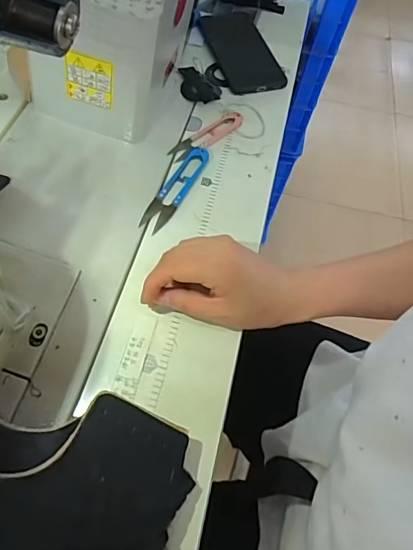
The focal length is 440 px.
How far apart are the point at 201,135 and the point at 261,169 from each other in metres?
0.08

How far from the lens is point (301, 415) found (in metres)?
0.49

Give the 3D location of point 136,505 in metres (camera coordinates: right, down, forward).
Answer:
(-0.046, 0.142, 0.311)

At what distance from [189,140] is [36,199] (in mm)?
182

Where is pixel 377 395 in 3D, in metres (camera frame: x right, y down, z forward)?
(0.105, 0.072, 0.306)

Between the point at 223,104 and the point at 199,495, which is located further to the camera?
the point at 223,104

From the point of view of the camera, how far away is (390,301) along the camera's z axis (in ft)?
1.28

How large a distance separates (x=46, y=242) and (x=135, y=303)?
9.9cm

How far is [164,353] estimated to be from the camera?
0.39 meters

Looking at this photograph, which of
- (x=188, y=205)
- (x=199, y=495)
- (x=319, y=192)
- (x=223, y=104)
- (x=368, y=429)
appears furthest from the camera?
(x=319, y=192)

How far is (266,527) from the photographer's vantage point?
493mm

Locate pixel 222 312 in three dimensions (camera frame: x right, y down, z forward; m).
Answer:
(0.012, 0.027, 0.371)

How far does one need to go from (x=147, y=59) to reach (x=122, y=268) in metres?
0.19

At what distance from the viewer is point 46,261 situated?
394mm

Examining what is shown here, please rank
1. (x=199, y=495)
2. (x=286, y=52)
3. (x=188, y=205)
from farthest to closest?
(x=286, y=52), (x=188, y=205), (x=199, y=495)

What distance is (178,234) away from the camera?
439 millimetres

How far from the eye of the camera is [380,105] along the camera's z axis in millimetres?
1716

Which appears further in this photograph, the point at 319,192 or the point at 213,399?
the point at 319,192

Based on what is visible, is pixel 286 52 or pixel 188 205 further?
pixel 286 52

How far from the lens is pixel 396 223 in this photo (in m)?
1.41

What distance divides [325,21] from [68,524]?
74.4 centimetres

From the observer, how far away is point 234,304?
0.36 m

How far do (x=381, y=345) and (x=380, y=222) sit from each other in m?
1.18
